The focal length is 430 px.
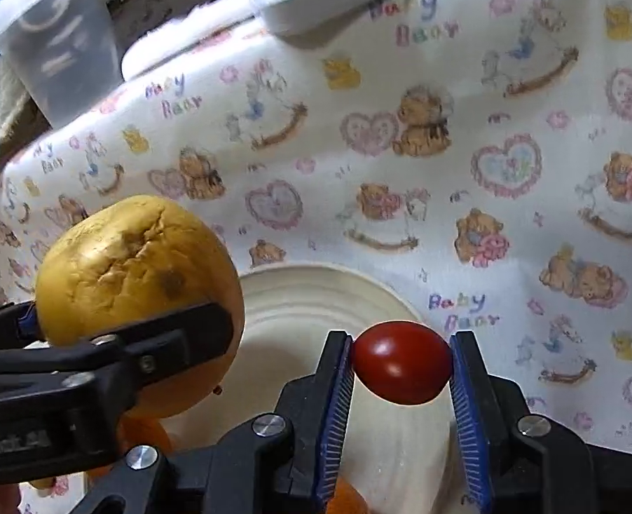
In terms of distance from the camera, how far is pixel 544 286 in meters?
0.21

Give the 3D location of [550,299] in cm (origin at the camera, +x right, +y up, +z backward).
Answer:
(12.3, -2.4, -20.3)

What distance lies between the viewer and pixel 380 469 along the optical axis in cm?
16.2

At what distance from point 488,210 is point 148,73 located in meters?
0.22

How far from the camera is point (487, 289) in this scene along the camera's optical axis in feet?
0.70

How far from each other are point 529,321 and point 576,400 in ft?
0.15

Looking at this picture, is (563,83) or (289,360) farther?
(289,360)

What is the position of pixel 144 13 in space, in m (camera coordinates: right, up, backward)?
(-0.155, 0.197, -0.301)

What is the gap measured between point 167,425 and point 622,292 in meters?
0.26

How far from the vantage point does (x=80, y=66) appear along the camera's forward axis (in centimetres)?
24.3

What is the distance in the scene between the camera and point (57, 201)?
29.3 centimetres

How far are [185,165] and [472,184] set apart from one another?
164 mm

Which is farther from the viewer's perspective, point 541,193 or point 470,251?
point 470,251

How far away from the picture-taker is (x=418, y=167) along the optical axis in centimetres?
21.2

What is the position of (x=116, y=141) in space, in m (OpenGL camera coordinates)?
(-0.127, 0.068, -0.242)

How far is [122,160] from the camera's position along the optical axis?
0.25 metres

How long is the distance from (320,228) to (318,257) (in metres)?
0.02

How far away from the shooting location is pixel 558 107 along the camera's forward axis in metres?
0.17

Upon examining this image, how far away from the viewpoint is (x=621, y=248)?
174 mm

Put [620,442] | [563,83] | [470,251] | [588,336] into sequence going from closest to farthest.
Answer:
[620,442]
[563,83]
[588,336]
[470,251]

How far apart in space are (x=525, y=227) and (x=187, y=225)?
166mm

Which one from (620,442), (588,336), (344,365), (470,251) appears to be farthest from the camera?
(470,251)

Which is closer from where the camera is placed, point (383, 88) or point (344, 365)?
point (344, 365)
